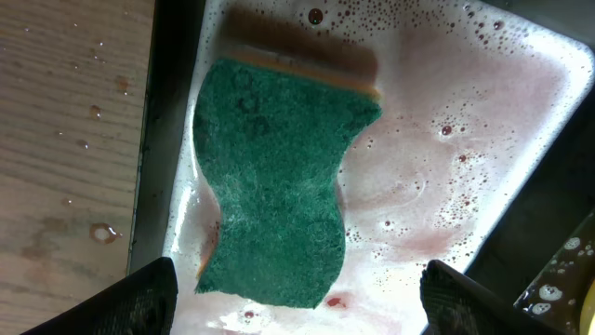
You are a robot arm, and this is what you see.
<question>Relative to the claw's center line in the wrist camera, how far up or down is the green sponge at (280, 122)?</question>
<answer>Up: 0.03 meters</answer>
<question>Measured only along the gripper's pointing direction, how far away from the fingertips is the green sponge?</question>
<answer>Around 0.05 meters</answer>
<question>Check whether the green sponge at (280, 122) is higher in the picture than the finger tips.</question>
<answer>Yes</answer>
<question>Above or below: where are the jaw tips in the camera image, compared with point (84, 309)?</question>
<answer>Above</answer>
